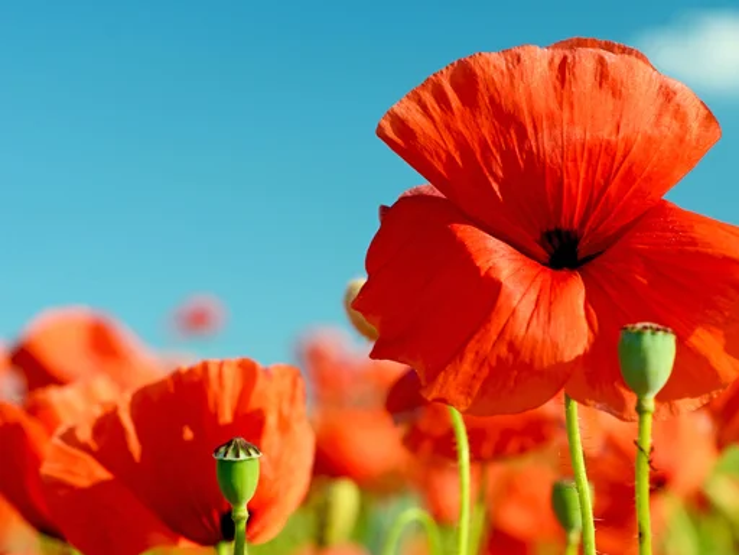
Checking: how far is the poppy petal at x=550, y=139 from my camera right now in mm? About 338 mm.
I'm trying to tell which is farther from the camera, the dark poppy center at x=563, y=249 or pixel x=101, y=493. Pixel x=101, y=493.
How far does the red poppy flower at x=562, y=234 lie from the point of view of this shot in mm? About 349 mm.
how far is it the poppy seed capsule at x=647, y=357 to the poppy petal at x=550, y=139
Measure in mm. About 58 mm.
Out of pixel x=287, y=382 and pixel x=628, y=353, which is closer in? Pixel x=628, y=353.
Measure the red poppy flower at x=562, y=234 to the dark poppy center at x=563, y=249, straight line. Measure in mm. About 3 mm.
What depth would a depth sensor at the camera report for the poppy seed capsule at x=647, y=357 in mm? About 298 mm.
